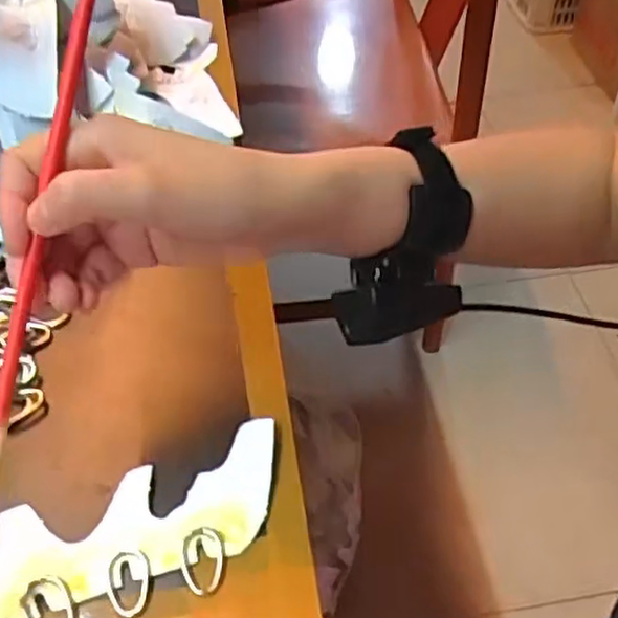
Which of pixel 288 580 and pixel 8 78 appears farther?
pixel 8 78

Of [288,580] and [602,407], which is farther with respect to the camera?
[602,407]

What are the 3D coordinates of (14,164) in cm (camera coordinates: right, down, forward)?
(-11.8, -5.7, 29.1)

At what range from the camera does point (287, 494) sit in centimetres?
34.1

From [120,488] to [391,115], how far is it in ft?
2.856

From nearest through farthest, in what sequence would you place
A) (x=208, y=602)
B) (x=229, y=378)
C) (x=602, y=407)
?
(x=208, y=602) → (x=229, y=378) → (x=602, y=407)

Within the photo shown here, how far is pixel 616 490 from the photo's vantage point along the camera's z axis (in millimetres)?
1208

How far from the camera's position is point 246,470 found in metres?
0.347

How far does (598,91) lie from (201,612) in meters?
1.929

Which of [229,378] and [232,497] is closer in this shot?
[232,497]

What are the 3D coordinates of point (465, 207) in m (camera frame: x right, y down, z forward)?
(0.078, -0.050, 0.359)

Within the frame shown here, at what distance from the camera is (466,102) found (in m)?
1.027

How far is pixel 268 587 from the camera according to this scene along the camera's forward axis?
12.47 inches

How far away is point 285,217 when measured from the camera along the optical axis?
30.8 cm

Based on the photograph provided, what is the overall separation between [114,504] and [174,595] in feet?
0.169

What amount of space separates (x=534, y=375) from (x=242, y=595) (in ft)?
3.322

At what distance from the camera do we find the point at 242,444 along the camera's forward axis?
356 mm

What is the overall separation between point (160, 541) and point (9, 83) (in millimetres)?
269

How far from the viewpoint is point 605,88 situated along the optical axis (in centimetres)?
191.4

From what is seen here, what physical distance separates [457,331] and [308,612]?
3.044 ft

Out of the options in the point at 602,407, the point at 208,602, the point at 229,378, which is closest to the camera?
the point at 208,602

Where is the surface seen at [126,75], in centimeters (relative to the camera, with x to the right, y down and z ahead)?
(-12.1, -15.4, 48.1)

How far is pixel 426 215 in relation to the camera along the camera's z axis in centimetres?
35.1
